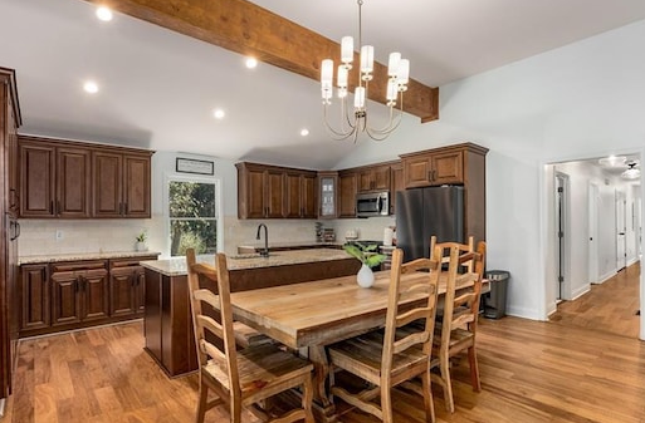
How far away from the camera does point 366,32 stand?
11.6 ft

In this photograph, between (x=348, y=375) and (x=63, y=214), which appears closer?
(x=348, y=375)

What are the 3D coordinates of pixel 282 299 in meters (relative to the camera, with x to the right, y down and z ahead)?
(-0.25, 0.54, 2.11)

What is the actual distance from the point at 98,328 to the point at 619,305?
6.99 meters

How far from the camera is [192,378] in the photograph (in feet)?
8.87

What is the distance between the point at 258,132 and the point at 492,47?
10.5 feet

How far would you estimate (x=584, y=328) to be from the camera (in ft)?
13.6

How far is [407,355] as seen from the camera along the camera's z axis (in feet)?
6.86

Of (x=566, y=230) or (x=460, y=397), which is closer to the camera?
(x=460, y=397)

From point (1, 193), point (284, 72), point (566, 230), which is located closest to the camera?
point (1, 193)

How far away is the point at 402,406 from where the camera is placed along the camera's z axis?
7.65ft

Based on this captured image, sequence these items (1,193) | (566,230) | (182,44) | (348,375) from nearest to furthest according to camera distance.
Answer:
(1,193), (348,375), (182,44), (566,230)

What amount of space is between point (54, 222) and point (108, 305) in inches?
50.6

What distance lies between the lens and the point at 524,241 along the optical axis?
15.1ft

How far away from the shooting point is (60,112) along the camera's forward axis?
3891mm

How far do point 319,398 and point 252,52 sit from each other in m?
2.79

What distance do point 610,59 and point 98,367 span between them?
19.3 ft

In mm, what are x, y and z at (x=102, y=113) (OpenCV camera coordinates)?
(-2640, -1163, 4094)

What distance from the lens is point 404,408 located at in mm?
2302

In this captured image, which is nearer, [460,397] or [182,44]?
[460,397]

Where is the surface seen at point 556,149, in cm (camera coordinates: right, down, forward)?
(272, -71, 435)

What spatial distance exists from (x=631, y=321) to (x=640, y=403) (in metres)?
2.48

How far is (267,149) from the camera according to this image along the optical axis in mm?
5994
